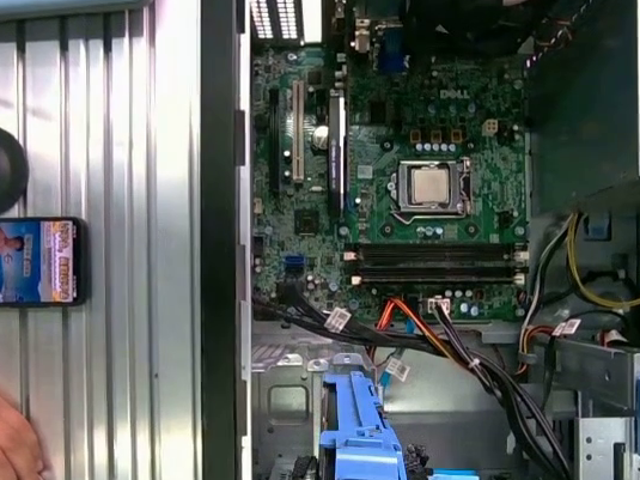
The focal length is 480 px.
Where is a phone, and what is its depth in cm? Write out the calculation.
Location: (20, 262)
Edges: (16, 218), (16, 305)
Apparent size = 305 − 218 = 87 px
True size ≈ 7.8 cm
Depth = focal length × true size / apparent size = 480 × 7.8 / 87 = 43.0 cm
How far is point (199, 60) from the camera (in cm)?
26.1
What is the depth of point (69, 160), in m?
0.432
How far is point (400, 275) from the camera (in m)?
0.408
